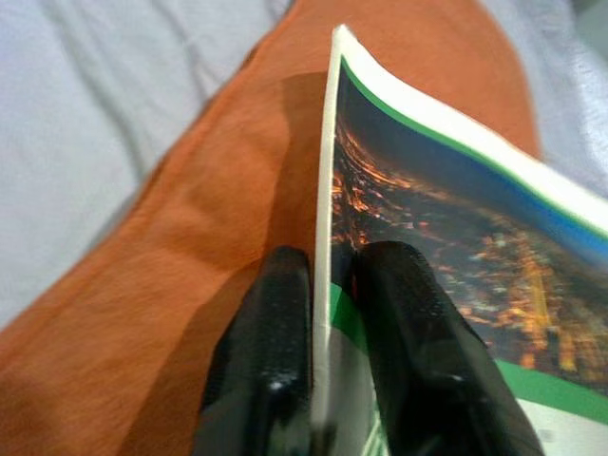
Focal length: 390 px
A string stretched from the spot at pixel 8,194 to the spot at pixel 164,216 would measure 2.7 in.
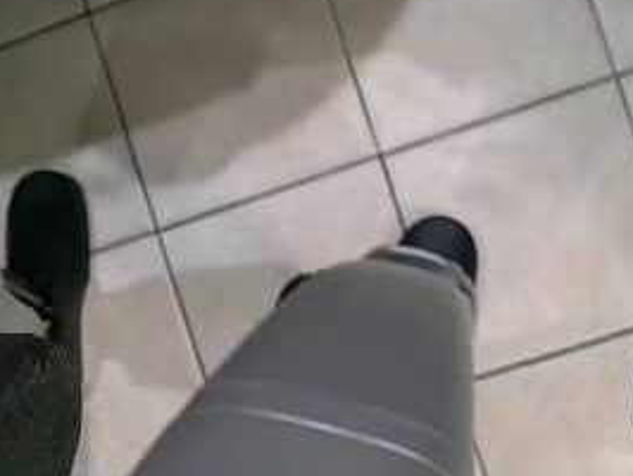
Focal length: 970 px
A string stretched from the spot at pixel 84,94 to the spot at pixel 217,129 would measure 4.0 in.
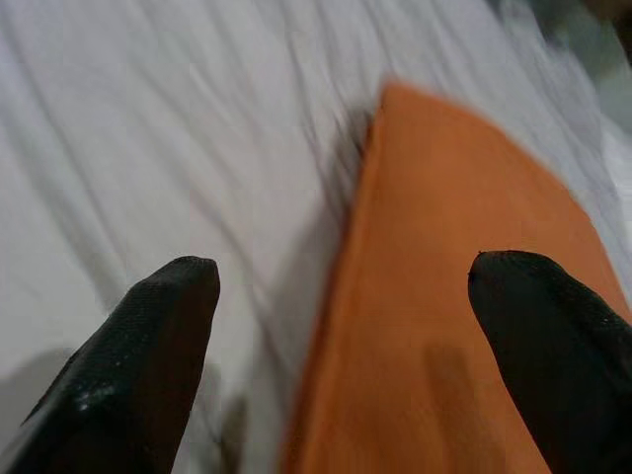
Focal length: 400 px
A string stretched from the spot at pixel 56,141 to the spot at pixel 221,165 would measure 2.8 in.
